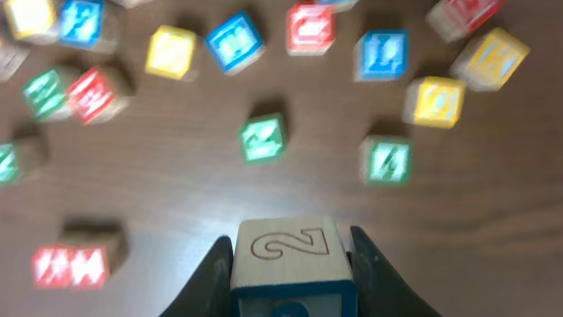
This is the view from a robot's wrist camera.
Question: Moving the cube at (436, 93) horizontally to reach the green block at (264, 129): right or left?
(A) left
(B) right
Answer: A

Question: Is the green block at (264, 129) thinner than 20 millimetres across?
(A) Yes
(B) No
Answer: B

